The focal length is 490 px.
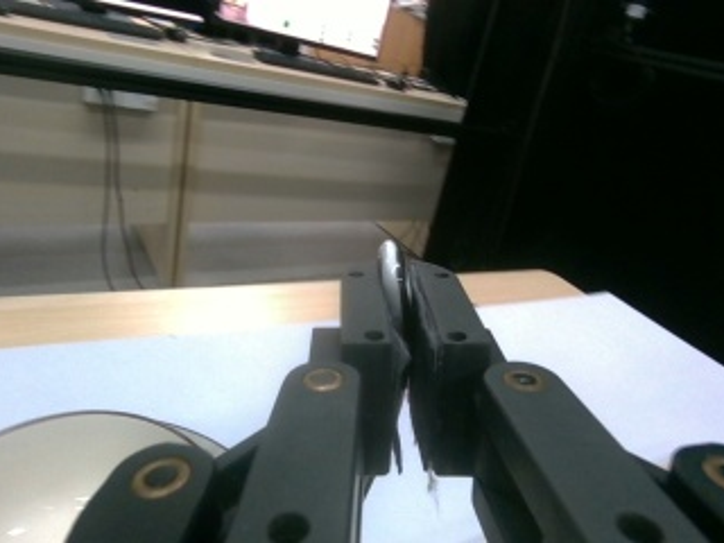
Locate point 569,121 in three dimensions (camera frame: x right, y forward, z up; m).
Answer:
(0.589, 1.411, 0.429)

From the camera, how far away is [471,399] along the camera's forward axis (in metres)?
0.08

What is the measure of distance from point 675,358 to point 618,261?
0.79m

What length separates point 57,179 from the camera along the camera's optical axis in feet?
3.90

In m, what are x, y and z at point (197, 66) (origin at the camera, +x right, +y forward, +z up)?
(-0.406, 1.200, 0.506)

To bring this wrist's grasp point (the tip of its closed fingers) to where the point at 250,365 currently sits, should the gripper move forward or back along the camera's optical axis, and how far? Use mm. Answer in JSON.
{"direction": "forward", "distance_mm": 263}

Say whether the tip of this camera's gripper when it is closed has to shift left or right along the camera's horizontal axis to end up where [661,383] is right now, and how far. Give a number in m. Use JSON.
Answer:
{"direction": "right", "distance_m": 0.305}

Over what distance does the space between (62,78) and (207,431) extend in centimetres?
79.2

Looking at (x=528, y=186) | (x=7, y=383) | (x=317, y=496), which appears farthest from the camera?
(x=528, y=186)

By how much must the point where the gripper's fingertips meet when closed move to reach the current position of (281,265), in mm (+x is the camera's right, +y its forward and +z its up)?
(-290, 1611, 27)

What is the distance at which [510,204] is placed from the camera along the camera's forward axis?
1522mm

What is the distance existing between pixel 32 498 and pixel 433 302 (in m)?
0.20

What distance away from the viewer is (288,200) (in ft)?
5.24

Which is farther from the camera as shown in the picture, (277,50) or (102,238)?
(277,50)

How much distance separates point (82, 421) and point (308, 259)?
1.57 metres

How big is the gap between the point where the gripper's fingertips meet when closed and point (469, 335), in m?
0.04

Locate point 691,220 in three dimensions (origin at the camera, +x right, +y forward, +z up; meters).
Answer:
(0.747, 1.129, 0.115)

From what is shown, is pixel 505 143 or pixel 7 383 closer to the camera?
pixel 7 383

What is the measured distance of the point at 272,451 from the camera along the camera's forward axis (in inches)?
2.26

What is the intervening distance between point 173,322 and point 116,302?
60mm

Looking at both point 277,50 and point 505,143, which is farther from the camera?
point 277,50

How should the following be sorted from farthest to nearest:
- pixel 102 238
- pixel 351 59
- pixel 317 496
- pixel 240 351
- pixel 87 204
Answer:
pixel 351 59 > pixel 102 238 > pixel 87 204 > pixel 240 351 > pixel 317 496

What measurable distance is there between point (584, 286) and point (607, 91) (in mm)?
521

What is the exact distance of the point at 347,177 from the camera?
5.454 ft

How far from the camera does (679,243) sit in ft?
3.78

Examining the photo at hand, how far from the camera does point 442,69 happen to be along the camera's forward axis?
1930 mm

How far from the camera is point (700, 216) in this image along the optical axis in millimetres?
1113
